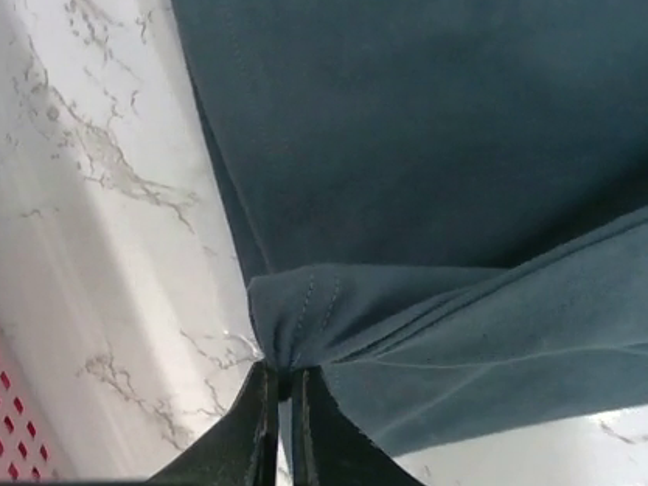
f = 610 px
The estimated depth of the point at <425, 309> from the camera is 17 centimeters.
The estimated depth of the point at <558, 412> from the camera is 23 centimeters.
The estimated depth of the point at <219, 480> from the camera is 7 centimeters.
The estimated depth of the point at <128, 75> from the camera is 20 centimeters.
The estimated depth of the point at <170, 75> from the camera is 20 centimeters.
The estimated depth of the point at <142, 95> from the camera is 20 centimeters.
